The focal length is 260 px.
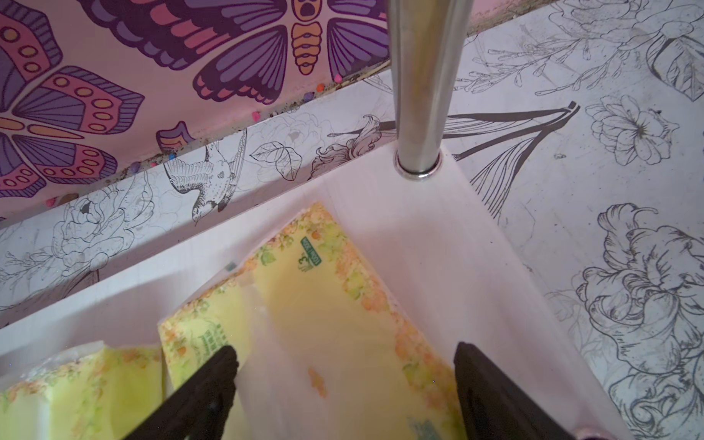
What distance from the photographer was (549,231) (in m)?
0.203

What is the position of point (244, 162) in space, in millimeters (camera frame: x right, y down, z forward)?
(-121, -60, 286)

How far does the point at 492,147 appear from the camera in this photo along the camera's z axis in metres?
0.235

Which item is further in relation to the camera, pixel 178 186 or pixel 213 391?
pixel 178 186

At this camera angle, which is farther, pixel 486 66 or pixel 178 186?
pixel 178 186

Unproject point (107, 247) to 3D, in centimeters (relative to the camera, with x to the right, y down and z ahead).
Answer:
(-27.5, 2.8, 28.4)

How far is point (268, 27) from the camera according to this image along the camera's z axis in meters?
0.258

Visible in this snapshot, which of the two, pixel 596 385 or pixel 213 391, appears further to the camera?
pixel 596 385

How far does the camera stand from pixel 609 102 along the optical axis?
227 mm

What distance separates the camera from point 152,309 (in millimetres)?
170

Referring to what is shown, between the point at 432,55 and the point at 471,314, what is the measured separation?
11.5 cm

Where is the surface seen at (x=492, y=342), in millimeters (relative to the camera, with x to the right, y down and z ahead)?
(69, 56, 131)

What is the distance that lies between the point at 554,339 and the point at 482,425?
70 mm

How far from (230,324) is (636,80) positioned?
0.359 metres

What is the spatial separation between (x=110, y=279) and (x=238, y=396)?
0.152m

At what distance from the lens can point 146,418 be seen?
0.064 metres

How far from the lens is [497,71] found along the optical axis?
0.260m

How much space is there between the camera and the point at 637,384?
0.544 ft

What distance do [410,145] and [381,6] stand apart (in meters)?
0.213

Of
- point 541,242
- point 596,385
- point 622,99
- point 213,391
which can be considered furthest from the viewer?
point 622,99

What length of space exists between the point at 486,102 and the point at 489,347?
0.213 m

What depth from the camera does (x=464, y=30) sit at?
8.9cm

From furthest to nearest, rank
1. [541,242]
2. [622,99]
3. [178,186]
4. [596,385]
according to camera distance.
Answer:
[178,186], [622,99], [541,242], [596,385]
